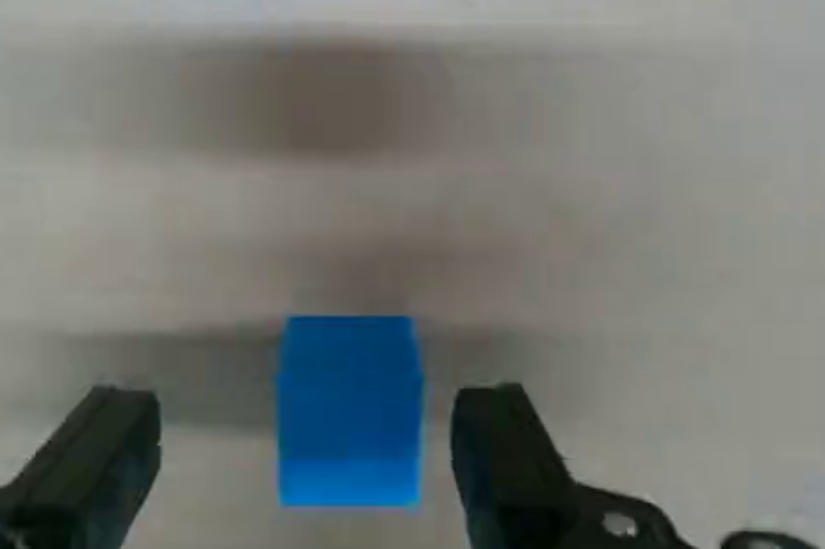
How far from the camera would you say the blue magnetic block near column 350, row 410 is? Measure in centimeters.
approximately 16.3 centimeters
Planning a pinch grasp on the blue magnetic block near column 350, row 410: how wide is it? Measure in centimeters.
approximately 3.5 centimeters
